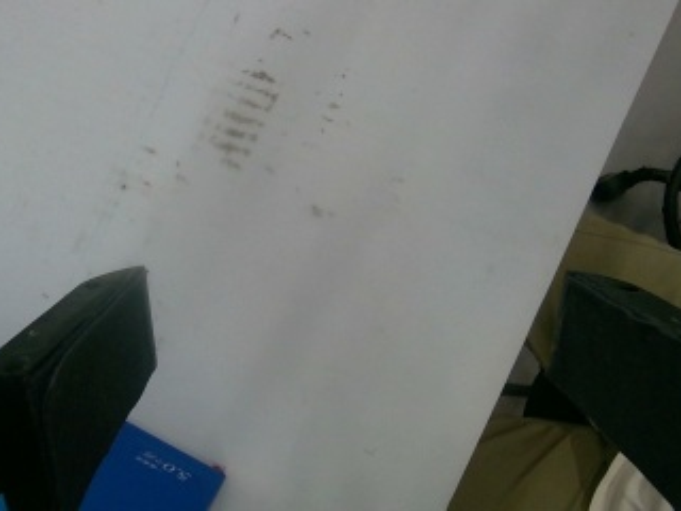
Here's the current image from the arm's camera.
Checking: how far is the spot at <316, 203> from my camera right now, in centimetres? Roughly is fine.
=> I'd estimate 32 cm.
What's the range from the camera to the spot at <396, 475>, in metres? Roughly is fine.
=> Depth: 0.31 m.
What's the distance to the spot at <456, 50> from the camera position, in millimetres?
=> I'd estimate 329 mm.
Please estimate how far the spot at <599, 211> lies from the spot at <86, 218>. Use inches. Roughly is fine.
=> About 37 in apart.
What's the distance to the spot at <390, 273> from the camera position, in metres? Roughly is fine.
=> Somewhere near 0.32 m.
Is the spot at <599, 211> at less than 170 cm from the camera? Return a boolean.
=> True
